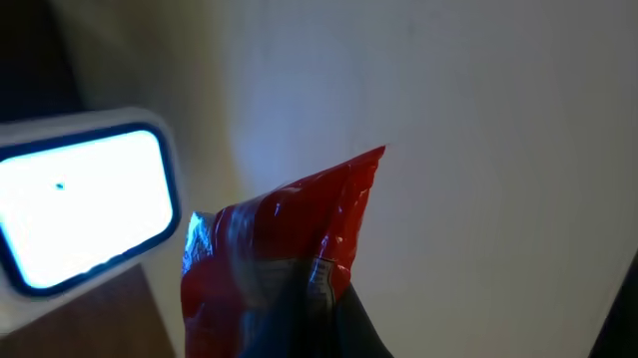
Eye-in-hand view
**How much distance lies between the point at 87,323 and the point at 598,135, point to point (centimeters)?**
36.3 centimetres

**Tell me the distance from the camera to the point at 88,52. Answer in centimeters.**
21.9 centimetres

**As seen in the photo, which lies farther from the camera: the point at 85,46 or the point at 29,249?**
The point at 85,46

